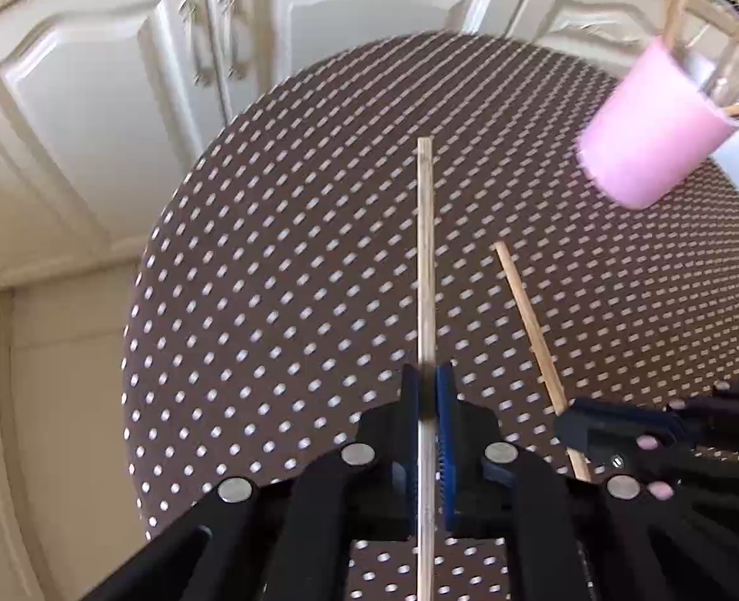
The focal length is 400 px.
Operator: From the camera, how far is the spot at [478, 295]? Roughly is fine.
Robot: 204 millimetres.
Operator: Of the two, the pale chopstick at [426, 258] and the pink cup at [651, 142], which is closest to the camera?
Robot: The pale chopstick.
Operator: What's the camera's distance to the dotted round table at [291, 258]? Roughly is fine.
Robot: 198 millimetres.
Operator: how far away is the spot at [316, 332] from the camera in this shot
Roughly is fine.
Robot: 188 millimetres.
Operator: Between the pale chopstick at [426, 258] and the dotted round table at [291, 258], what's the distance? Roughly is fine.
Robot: 82 millimetres.
